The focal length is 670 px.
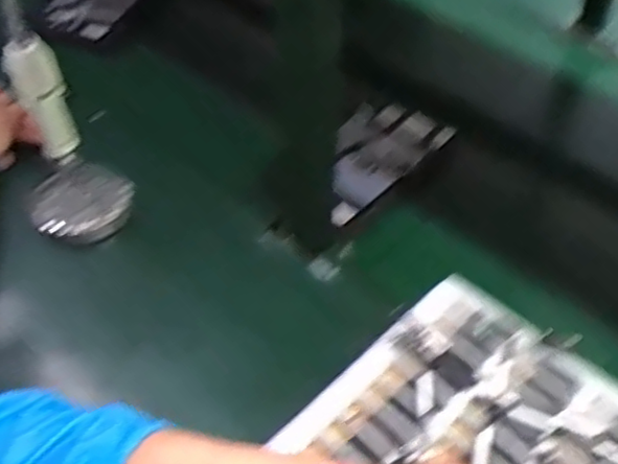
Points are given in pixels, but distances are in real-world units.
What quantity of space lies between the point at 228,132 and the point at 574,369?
34.89 inches

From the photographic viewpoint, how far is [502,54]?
1.265 m

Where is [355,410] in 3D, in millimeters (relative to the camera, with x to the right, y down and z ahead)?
(41, 159, 594)

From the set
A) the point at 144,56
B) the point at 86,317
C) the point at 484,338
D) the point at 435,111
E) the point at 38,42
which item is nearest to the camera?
the point at 484,338

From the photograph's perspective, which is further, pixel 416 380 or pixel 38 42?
pixel 38 42

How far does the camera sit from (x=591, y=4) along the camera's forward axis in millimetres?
1150

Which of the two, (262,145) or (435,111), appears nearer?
(435,111)

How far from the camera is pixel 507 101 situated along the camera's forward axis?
130.8cm

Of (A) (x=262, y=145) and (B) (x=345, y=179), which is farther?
(A) (x=262, y=145)

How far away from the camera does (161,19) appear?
46.37 inches

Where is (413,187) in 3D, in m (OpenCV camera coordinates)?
(0.154, -0.065, 0.985)

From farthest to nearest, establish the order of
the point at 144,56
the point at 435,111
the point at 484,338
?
the point at 144,56 > the point at 435,111 > the point at 484,338

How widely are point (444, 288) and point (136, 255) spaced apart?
0.388 meters

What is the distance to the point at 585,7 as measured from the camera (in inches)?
45.90

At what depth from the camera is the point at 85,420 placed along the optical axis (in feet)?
1.388

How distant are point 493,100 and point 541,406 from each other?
871 millimetres

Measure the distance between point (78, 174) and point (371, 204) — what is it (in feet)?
1.208

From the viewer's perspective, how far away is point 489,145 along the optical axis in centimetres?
98.5

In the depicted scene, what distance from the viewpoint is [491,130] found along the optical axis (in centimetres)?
96.7

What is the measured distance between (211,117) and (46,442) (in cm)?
94.7

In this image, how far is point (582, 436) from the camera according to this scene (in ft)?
1.777

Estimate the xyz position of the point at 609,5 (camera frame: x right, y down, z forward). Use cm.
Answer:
(50.9, -38.4, 113.0)

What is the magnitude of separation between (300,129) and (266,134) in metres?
0.068
